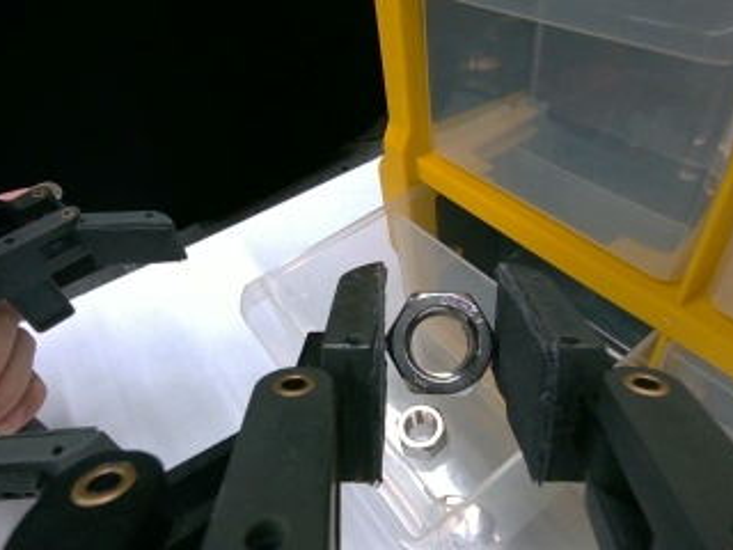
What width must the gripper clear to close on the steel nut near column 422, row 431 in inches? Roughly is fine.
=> 1
